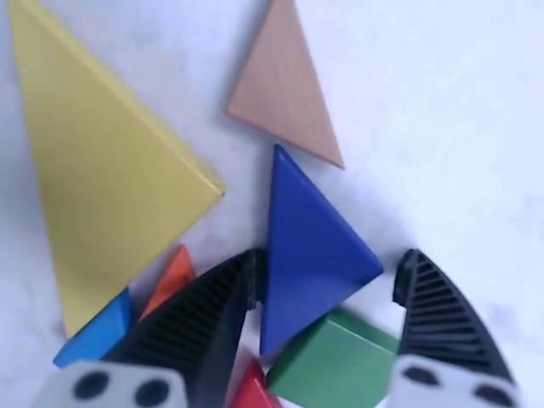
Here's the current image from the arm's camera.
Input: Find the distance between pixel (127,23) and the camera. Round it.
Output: 3 inches.
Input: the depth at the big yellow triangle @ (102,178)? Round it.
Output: 4 inches.
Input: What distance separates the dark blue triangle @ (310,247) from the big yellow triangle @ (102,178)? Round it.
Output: 2 inches.
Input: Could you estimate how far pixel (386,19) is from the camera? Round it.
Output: 3 inches.
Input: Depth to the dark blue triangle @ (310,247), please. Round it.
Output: 4 inches.
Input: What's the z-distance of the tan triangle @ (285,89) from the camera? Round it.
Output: 4 inches.
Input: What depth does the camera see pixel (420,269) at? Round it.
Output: 4 inches.
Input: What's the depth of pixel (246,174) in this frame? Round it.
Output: 4 inches.
